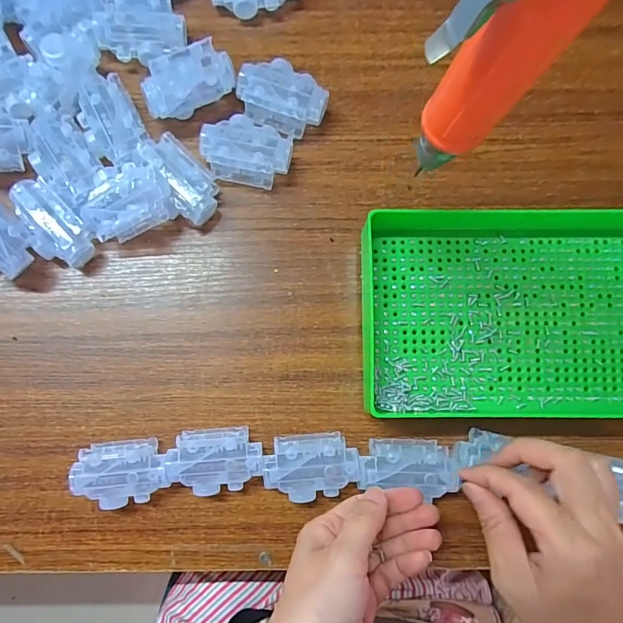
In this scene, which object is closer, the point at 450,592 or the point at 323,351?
the point at 323,351

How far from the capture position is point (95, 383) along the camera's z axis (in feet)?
1.039

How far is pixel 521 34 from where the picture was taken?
0.178 metres

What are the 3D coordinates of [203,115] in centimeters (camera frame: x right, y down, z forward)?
(-9.2, -15.8, 37.1)

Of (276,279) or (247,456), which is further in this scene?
(276,279)

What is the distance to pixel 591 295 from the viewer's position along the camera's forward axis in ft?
1.182

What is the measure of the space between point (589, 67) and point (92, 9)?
40.1 centimetres

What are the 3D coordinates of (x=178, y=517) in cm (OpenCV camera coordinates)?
(-10.3, 15.8, 30.6)

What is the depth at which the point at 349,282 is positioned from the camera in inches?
14.09

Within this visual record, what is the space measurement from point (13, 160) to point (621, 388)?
0.488 meters

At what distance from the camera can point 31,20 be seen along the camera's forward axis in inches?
13.31

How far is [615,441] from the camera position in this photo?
13.80 inches

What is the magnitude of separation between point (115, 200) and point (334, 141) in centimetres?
18.1

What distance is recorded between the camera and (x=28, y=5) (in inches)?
13.37

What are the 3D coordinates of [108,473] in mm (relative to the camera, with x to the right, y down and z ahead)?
(-146, 117, 285)

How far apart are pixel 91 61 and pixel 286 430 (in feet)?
1.053

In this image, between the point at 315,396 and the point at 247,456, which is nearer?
the point at 247,456

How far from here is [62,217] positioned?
31.1 centimetres

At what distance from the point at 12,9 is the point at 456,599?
2.097ft

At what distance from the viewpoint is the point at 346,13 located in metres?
0.401

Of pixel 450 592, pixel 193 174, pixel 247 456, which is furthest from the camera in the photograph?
pixel 450 592

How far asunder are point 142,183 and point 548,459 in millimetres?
311

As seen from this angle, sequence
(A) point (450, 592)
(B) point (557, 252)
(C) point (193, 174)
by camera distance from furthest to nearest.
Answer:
(A) point (450, 592) > (B) point (557, 252) > (C) point (193, 174)
